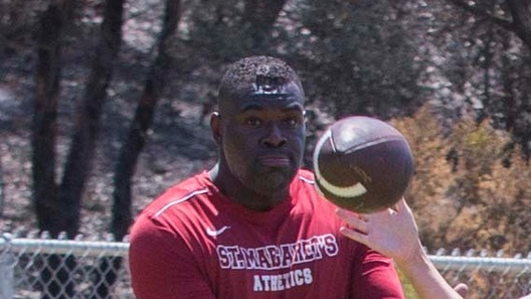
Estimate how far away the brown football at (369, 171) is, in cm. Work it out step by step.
Opposite edges: (313, 164), (413, 164)
Physical size ≈ 24.5 cm
Apparent size = 413 − 313 = 100 px
Focal length ≈ 3880 px
Depth = focal length × physical size ÷ apparent size = 3880 × 24.5 ÷ 100 = 950.6 cm
